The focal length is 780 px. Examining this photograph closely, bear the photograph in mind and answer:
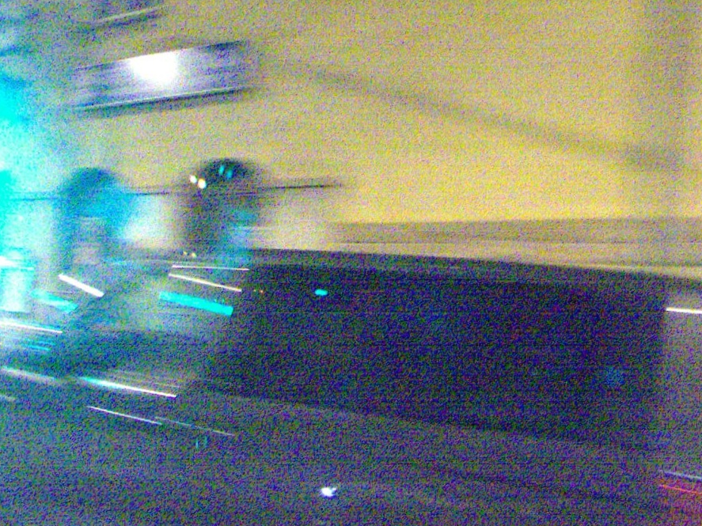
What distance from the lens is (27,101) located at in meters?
11.9

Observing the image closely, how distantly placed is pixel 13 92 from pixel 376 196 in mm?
6297

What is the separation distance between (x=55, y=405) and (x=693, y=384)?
2.93m

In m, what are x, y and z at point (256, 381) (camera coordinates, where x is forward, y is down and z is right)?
(3.25, 0.47, -0.37)

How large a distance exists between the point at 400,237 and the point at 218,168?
9.78 feet

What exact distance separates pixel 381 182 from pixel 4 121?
22.1 feet

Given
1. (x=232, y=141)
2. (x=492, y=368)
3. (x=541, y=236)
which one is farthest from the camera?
(x=232, y=141)

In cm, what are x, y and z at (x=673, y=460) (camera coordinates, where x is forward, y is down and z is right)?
(221, 57, 97)

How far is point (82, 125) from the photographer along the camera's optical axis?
36.2ft

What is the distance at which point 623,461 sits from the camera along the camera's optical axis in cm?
228

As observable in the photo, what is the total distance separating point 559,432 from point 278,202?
20.1 ft

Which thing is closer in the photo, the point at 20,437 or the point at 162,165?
the point at 20,437

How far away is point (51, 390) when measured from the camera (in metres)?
3.91

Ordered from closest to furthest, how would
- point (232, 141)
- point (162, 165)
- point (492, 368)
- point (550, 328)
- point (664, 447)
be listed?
point (664, 447)
point (550, 328)
point (492, 368)
point (232, 141)
point (162, 165)

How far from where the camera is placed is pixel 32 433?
3905mm

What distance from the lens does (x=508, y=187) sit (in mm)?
6969

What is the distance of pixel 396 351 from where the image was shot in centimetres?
269

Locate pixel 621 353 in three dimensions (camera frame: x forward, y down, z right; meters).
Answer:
(2.39, 0.27, 0.86)

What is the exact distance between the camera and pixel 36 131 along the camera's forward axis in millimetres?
11673

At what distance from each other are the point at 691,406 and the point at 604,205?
14.2 ft

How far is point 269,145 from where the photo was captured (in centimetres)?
891

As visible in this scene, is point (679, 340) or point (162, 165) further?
point (162, 165)

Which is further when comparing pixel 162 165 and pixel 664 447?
pixel 162 165
